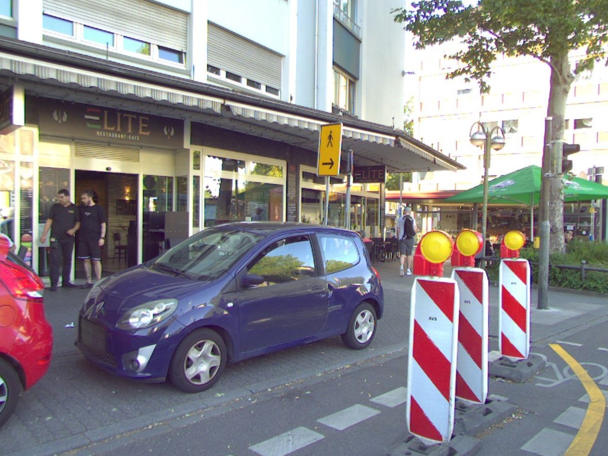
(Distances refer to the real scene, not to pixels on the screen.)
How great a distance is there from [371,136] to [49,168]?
718 centimetres

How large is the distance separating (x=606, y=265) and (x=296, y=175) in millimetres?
7885

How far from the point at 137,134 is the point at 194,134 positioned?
1.40 meters

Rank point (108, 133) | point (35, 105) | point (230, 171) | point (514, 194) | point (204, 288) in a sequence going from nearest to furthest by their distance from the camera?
point (204, 288)
point (35, 105)
point (108, 133)
point (230, 171)
point (514, 194)

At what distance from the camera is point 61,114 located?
8.93m

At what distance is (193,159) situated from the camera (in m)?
11.0

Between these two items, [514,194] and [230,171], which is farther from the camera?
[514,194]

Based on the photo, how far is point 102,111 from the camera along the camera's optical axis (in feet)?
30.9

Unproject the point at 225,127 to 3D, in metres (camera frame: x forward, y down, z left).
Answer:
(11.64, -2.31, 1.89)

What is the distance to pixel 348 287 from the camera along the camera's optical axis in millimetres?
5746

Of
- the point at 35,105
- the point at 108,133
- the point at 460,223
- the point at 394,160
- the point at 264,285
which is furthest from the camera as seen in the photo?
the point at 460,223

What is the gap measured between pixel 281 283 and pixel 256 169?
857 cm

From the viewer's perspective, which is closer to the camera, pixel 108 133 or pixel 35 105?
pixel 35 105

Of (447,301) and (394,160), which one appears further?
(394,160)

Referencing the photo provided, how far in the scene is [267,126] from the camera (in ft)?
38.2

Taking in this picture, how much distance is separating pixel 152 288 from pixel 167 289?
0.62ft

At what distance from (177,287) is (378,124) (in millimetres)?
8560

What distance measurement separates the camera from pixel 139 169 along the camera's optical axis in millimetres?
10792

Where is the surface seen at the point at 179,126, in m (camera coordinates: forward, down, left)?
(10.66, -2.15, 2.74)

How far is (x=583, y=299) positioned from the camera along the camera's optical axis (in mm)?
9999

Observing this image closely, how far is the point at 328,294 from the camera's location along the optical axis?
5500 mm

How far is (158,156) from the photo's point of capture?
36.4ft

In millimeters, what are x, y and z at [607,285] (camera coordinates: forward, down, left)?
(10775, 1171, -6436)
